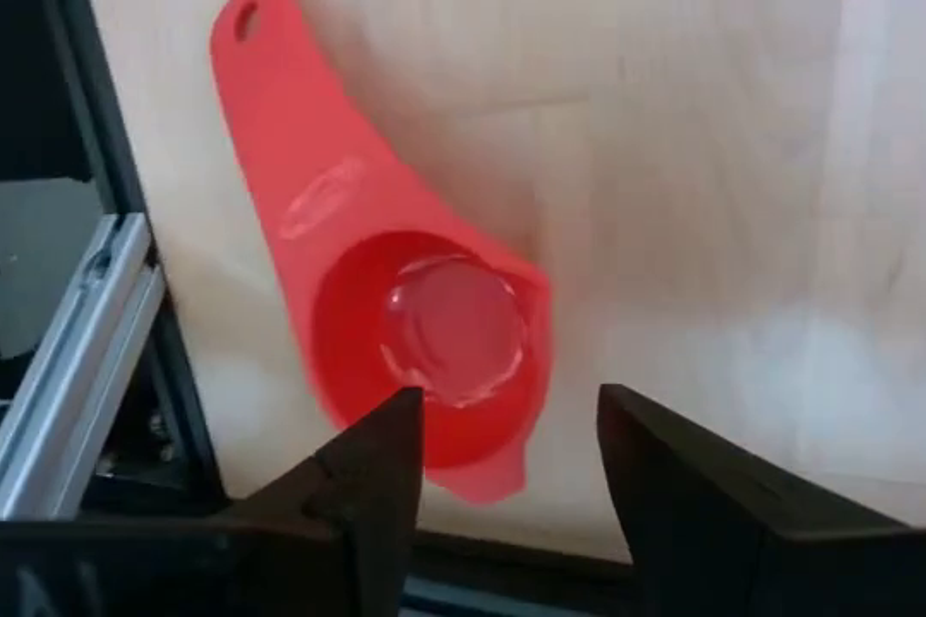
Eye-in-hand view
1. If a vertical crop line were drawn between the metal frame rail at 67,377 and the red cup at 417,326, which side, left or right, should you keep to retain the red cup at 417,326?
right
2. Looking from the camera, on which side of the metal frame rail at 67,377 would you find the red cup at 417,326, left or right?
right
